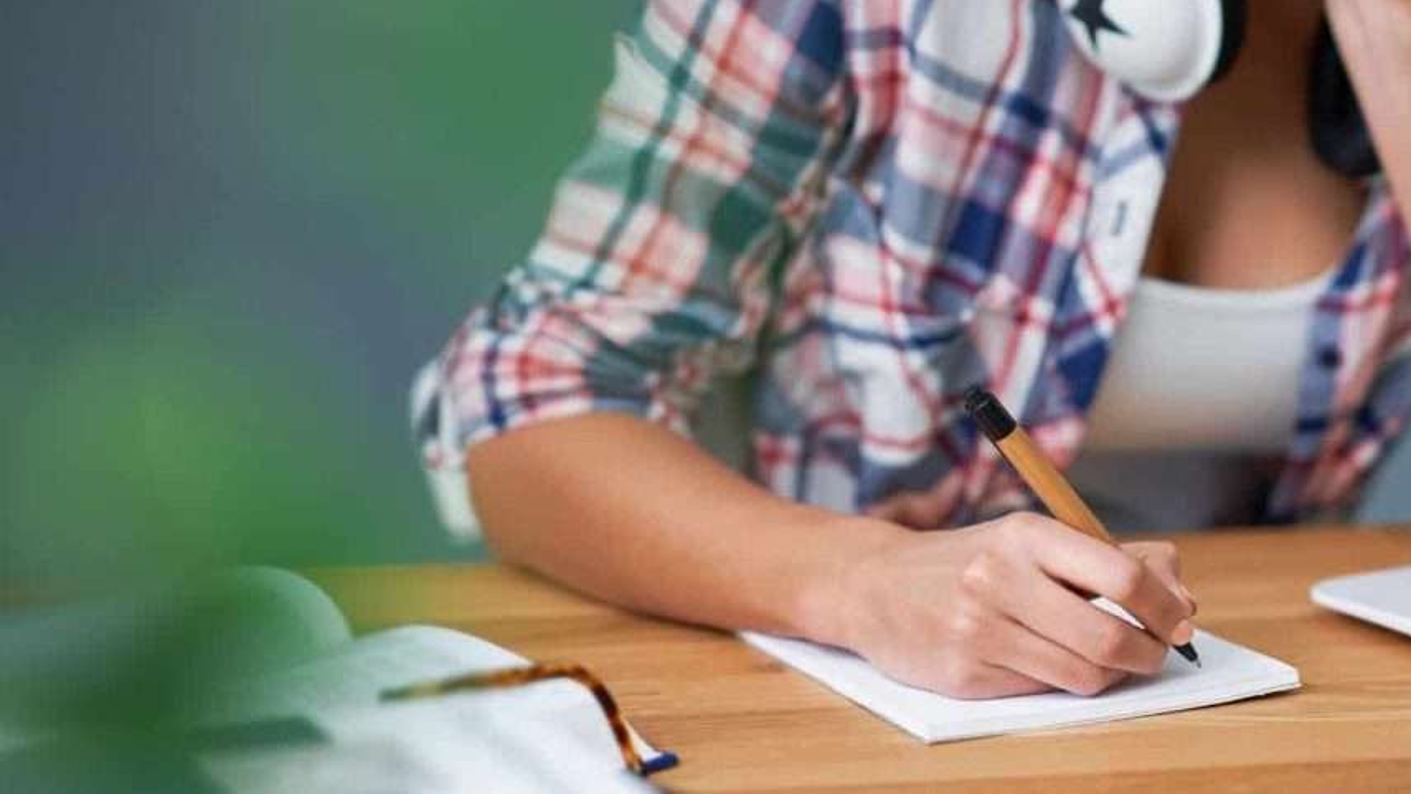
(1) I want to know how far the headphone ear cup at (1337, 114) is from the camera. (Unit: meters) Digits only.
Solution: 1.64
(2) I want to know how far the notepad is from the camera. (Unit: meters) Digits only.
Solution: 1.16
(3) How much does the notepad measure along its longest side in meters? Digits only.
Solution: 0.21
